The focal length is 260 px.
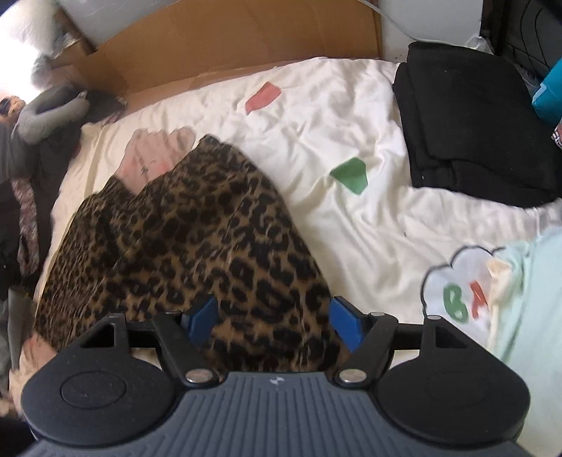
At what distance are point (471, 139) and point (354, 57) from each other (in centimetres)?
30.6

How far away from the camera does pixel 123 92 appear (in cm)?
66.8

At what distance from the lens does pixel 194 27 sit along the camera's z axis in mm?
426

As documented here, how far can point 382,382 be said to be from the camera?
52 mm

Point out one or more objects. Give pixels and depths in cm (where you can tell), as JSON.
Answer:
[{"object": "sheet", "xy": [351, 123], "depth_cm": 33.3}, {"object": "pale pink garment", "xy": [154, 151], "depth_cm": 44.0}, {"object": "pale mint shirt", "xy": [527, 288]}]

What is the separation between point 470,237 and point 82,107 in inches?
38.77

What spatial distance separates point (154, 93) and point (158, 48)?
0.142 m

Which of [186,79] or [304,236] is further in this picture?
[186,79]

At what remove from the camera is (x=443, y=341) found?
0.072 metres

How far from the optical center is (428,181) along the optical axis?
0.902ft

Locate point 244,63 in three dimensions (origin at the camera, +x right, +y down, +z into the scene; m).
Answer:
(-0.077, -0.405, 0.502)

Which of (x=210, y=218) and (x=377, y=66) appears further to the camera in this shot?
(x=377, y=66)

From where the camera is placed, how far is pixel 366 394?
5.0 cm

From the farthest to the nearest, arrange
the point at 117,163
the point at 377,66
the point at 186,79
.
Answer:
the point at 186,79, the point at 117,163, the point at 377,66

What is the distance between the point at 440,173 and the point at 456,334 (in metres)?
0.264

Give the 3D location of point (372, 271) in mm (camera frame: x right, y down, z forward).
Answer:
(98, 34, 257)

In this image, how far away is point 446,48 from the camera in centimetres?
29.3

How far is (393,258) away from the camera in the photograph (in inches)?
10.07
